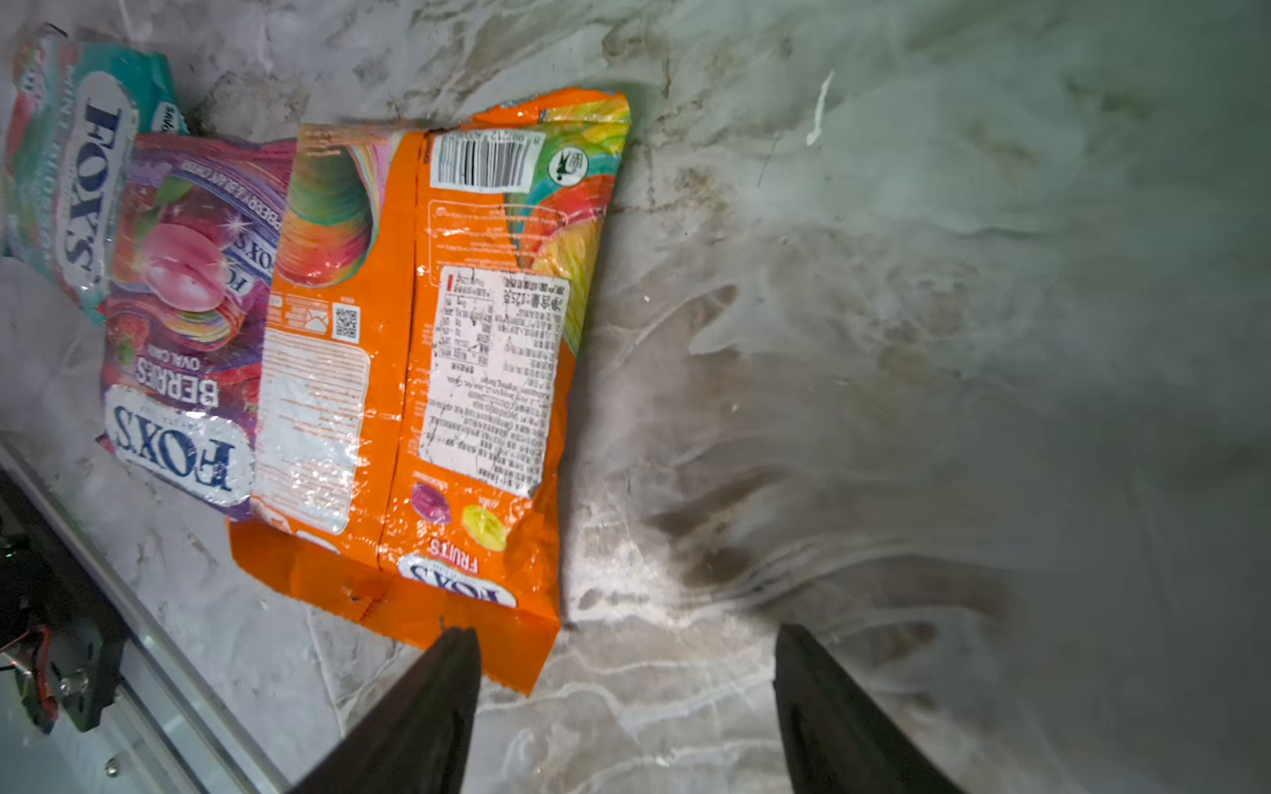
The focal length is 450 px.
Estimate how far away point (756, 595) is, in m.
0.125
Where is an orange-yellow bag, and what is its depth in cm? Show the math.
Pixel: (439, 246)
Edges: (386, 634), (457, 130)
Size in the image = sqrt((457 - 386)^2 + (634 - 130)^2) = 509 px
True size: about 15.6 cm
Depth = focal length * true size / size in the image = 450 * 15.6 / 509 = 13.8 cm
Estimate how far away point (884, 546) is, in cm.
11.3
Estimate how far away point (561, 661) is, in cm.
15.0
